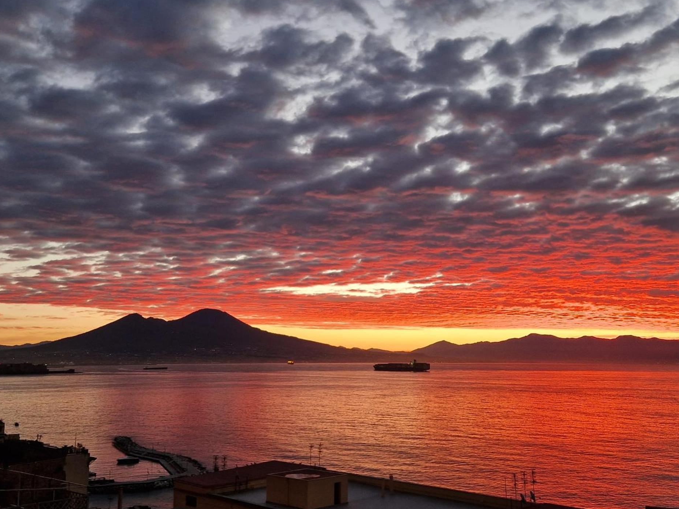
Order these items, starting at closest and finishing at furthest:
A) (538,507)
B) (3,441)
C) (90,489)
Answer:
(538,507), (3,441), (90,489)

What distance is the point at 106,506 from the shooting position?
199ft

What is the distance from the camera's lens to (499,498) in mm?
32040

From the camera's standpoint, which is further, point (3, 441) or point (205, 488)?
point (3, 441)

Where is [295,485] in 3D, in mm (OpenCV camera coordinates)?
(-2265, 11907, 31195)

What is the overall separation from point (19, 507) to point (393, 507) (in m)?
22.2

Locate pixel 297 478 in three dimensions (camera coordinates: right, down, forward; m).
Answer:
(-2.19, 11.63, 31.46)

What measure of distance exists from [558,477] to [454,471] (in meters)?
13.4

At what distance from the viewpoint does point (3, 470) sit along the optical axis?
2986 cm

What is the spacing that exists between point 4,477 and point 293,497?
1615 centimetres

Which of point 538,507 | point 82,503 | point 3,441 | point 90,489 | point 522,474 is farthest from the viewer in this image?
point 522,474

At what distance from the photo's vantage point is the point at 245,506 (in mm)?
30963

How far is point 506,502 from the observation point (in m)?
32.0

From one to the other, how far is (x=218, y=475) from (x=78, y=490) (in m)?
11.7

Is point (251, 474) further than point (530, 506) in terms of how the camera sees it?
Yes

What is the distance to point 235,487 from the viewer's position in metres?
35.3

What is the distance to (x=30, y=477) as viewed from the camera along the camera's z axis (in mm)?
35757

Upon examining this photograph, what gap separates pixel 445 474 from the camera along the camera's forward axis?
253ft

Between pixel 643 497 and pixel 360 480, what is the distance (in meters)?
44.9

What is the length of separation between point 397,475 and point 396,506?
4596 centimetres

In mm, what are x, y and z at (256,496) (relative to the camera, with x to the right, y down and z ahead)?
(-4696, 13768, 34475)

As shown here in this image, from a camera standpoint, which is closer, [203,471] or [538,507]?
[538,507]

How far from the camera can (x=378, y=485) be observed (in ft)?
122
